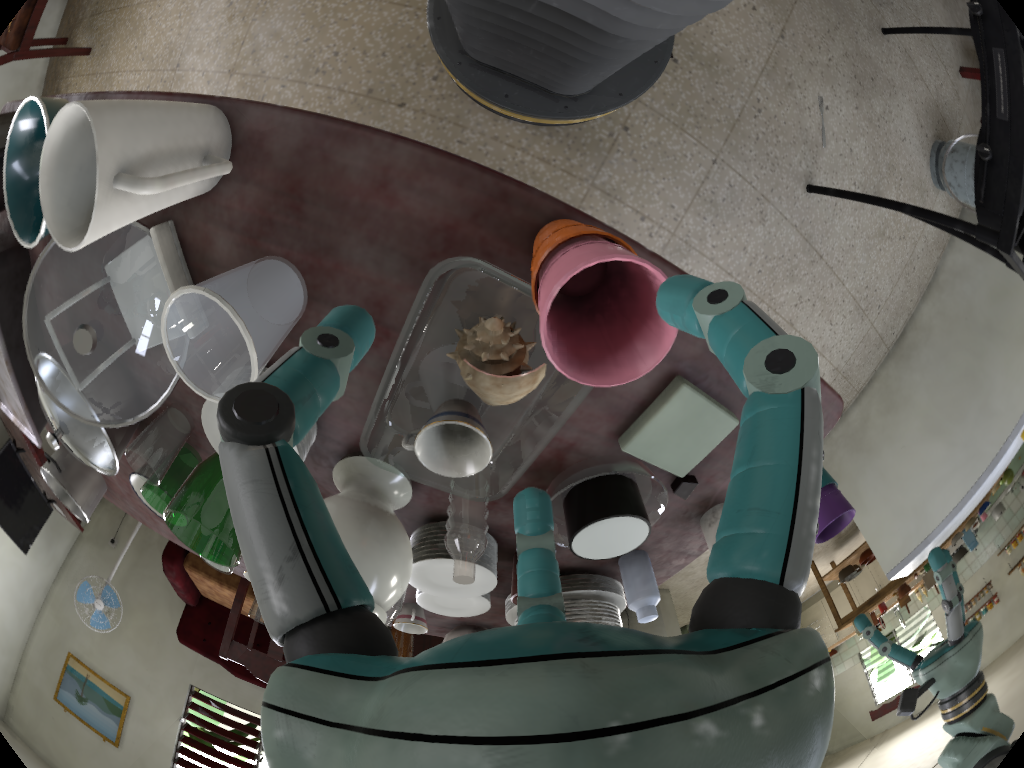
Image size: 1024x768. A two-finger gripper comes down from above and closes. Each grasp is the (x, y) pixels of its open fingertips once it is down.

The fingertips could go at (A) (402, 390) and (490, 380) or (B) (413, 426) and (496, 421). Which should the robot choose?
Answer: B

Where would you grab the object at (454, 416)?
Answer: [[414, 425], [497, 437]]

